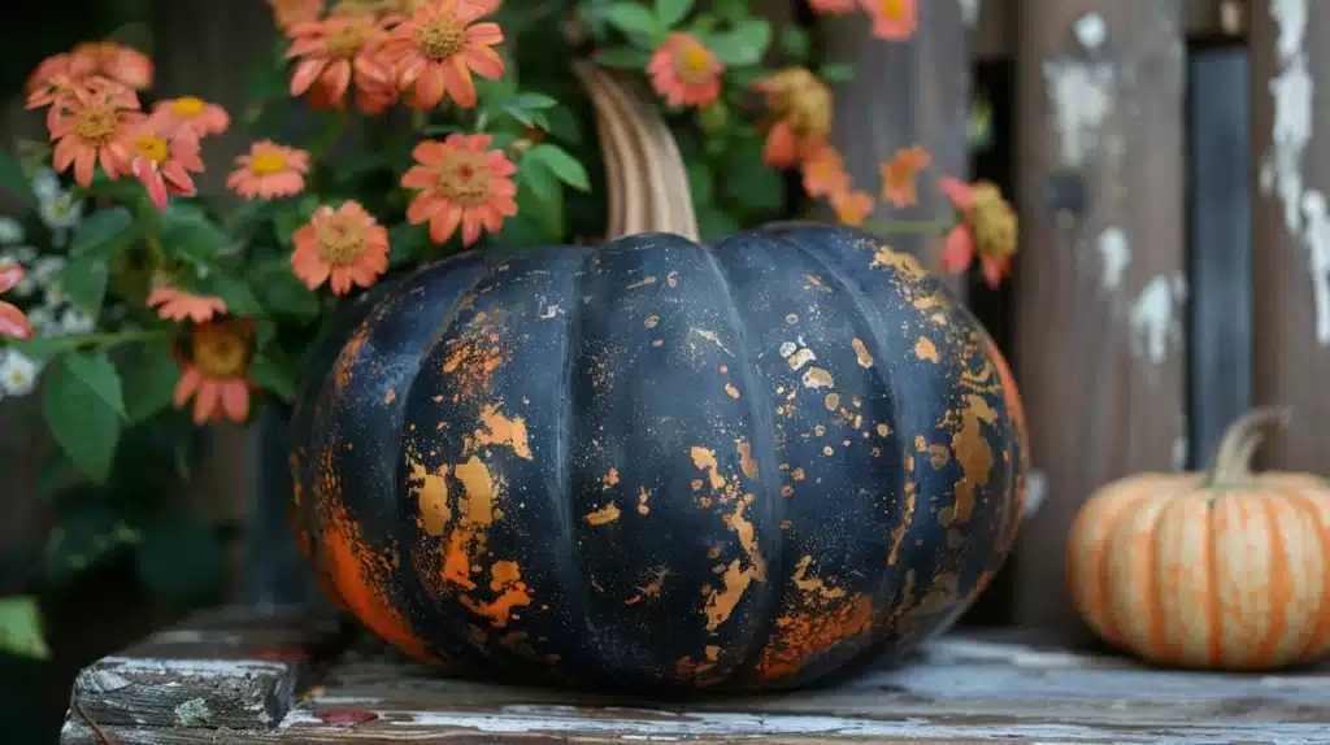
The distance separating the curved tan stem at (x=639, y=160) and the large dark pumpkin at (x=660, y=460) is roughly 19.8cm.
The depth of the orange zinnia flower at (x=460, y=187) is 83.6cm.
The point at (x=581, y=223) is at a depth of 97.7cm.
Relative to the camera, the curved tan stem at (x=639, y=160) sits at a depth of 91.9cm.
The large dark pumpkin at (x=660, y=460) is at a depth of 77.1cm.
